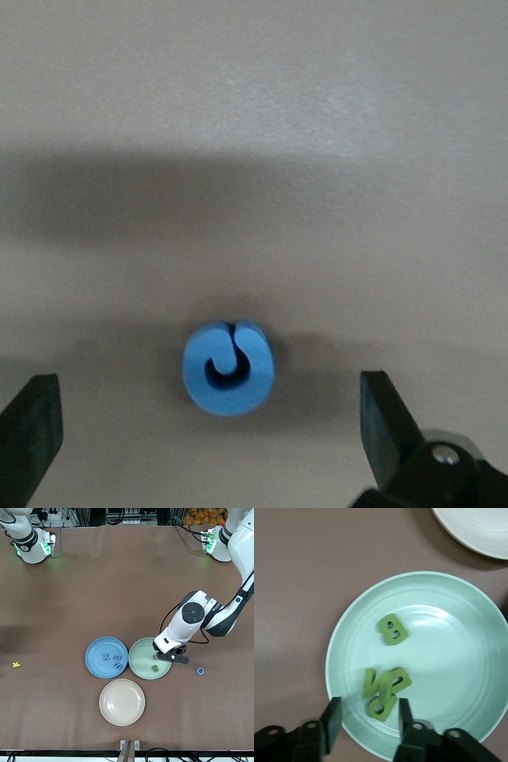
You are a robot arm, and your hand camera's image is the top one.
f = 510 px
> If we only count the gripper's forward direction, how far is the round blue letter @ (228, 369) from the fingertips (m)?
0.011 meters.
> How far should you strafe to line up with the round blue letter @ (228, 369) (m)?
0.005 meters to the right.
